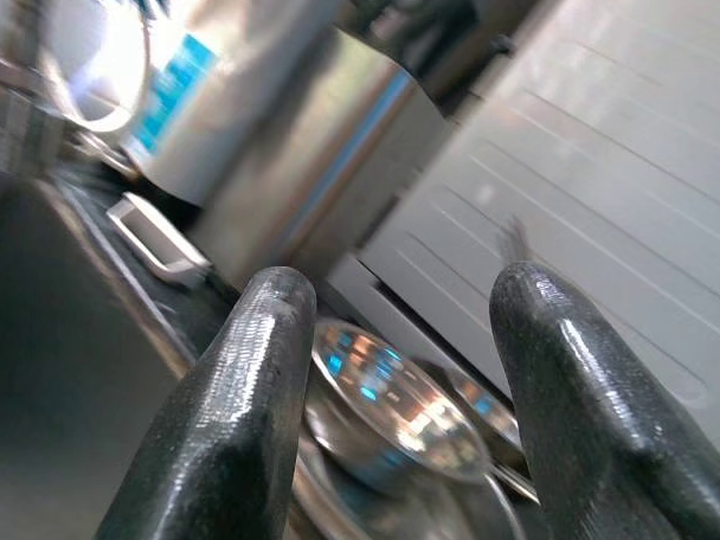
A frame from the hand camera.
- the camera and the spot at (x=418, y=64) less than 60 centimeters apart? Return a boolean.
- true
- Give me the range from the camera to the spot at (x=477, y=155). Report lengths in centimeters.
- 60.0 centimeters or so.
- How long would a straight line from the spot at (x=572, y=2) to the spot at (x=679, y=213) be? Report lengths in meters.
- About 0.294 meters, straight-line.
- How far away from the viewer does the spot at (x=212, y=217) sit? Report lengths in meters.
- I'd estimate 0.392 meters.
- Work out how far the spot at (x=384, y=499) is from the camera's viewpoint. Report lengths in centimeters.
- Its depth is about 28.5 centimeters.
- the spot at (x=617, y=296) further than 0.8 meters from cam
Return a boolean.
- false
